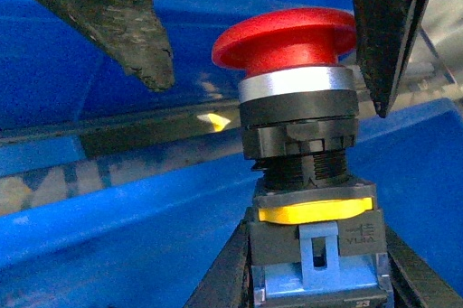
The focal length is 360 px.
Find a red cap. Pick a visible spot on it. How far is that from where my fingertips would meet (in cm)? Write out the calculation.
Where the fingertips would meet: at (312, 230), depth: about 10.0 cm
Red cap: at (287, 39), depth: about 8.0 cm
Forward = object depth - fingertip depth = 8.0 - 10.0 = -2.0 cm
Right of the fingertips: about -0.7 cm
Down from the fingertips: about -4.7 cm
Total distance = sqrt(forward^2 + right^2 + down^2) = sqrt((-2.0)^2 + (-0.7)^2 + (-4.7)^2) = 5.2 cm
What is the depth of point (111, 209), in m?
0.136
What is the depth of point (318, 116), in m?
0.077
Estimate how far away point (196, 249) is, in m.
0.311
